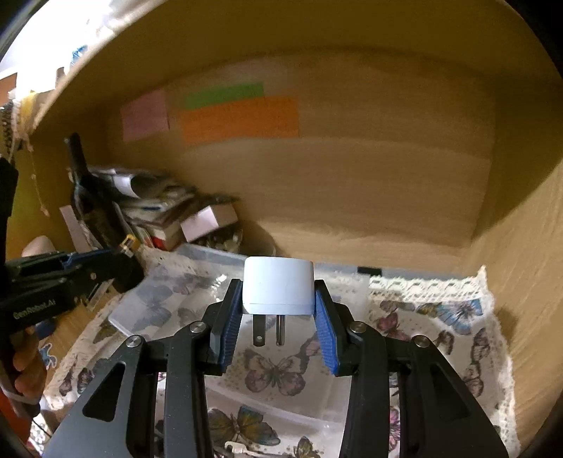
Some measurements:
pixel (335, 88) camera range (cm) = 23
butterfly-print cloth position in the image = (440, 328)
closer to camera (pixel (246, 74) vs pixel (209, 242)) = pixel (246, 74)
